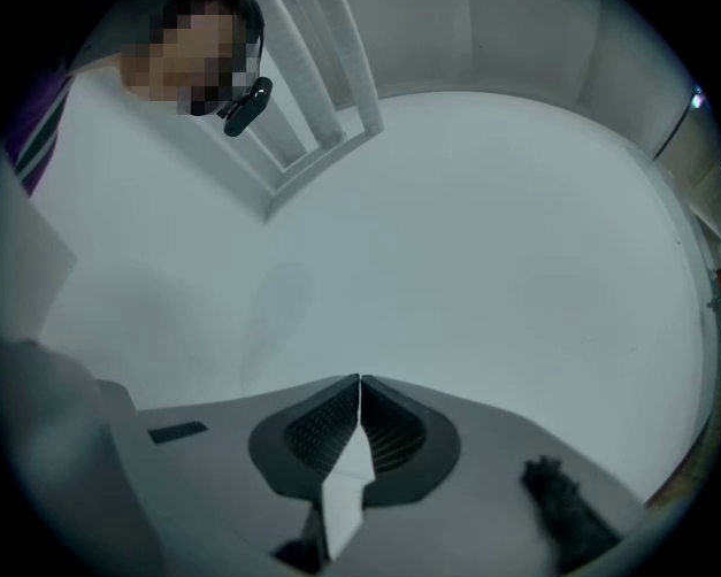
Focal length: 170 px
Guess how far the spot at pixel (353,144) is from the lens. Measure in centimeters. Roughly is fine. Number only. 61
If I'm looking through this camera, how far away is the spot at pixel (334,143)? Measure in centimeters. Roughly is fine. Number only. 65
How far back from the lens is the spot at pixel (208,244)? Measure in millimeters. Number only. 445
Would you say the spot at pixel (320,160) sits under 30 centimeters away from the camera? No.
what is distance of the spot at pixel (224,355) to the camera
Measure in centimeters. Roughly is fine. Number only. 47
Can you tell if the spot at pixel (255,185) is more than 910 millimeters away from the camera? No.
